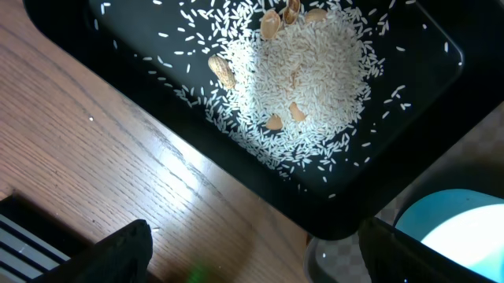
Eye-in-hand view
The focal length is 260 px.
(1) Say the move that gets the fingers lined up with the rice at 307,87. [mm] Format: JSON Use signs: + is right and up.
Solution: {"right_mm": 41, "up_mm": 24}
(2) What is the fingertip distance to the bowl at 461,231 in mm? Format: JSON
Solution: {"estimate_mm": 243}
